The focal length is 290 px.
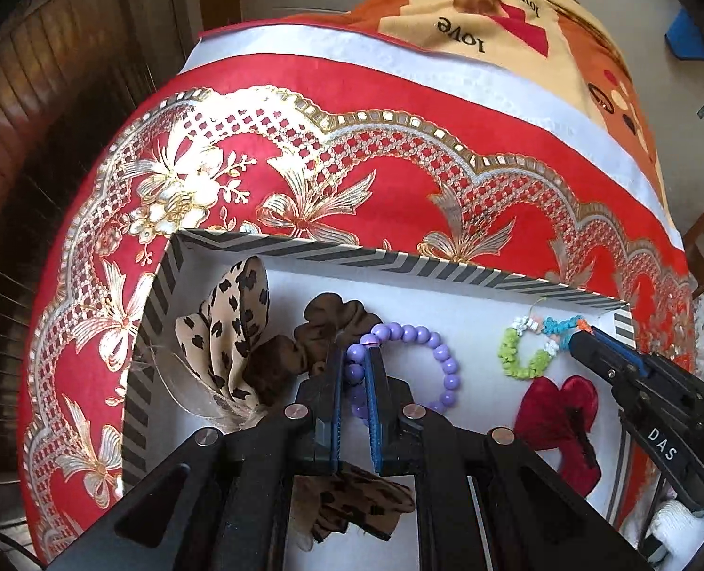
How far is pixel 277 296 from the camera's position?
0.514ft

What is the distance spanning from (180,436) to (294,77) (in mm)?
248

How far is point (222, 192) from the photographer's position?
0.175 metres

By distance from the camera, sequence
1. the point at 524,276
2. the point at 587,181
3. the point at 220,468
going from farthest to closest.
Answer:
the point at 587,181
the point at 524,276
the point at 220,468

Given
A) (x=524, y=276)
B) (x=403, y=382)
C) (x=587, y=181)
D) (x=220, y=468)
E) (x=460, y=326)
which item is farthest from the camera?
(x=587, y=181)

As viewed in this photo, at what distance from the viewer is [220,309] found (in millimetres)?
120

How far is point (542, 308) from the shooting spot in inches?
6.95

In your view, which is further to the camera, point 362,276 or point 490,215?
point 490,215

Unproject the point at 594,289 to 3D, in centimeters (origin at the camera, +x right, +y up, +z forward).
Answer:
(22.4, -0.3, 19.9)

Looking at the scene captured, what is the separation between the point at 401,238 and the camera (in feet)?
0.600

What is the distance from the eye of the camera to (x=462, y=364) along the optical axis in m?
0.158

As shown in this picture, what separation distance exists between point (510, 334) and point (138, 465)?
0.737 ft

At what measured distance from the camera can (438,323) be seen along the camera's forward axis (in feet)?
0.538

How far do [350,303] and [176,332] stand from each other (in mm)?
88

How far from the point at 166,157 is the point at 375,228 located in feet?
0.551

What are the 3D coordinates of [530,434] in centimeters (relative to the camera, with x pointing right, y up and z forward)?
(11.1, -9.3, 13.9)

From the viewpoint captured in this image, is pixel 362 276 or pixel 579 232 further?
pixel 579 232

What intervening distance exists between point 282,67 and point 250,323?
0.631 ft

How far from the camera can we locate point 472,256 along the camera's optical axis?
18.9 cm

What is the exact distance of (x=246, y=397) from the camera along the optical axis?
110mm

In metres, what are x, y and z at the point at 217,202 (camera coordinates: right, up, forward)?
(-0.090, 0.056, 0.175)

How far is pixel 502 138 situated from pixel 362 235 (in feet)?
0.453
